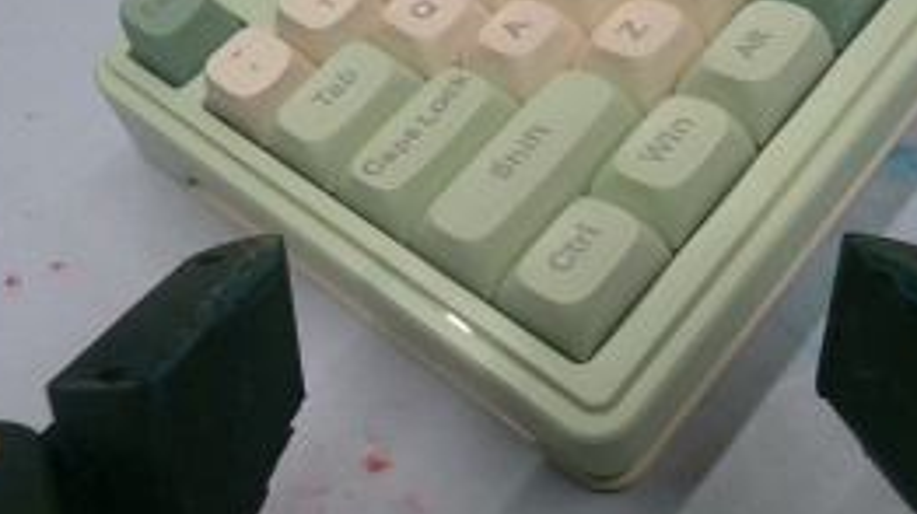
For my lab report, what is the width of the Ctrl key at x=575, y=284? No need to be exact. 22 mm
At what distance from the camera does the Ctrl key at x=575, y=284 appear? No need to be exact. 109 mm
